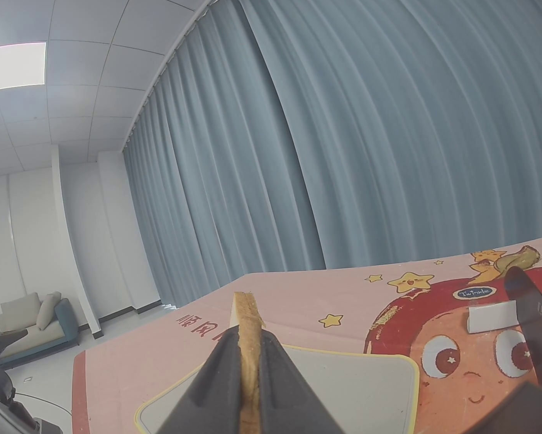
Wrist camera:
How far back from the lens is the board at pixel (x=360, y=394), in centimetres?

about 13.2 centimetres

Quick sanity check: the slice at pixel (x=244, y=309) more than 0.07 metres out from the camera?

yep

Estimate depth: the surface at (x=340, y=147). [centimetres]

about 87.6 centimetres

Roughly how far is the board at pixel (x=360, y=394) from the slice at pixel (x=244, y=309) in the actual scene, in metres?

about 0.147 metres

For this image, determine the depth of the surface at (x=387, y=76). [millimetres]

about 696 millimetres

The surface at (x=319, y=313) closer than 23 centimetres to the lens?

nope

